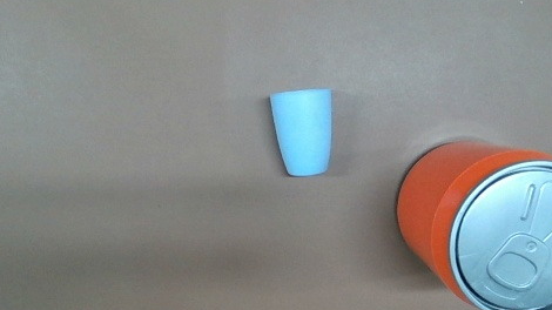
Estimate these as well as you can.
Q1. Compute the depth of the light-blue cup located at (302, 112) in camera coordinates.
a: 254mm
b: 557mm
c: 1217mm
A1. b

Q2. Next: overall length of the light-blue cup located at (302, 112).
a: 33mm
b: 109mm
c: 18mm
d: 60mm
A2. b

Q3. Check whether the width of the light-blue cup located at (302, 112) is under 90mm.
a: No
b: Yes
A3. b

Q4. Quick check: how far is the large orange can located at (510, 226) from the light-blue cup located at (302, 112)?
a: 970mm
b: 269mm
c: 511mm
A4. b

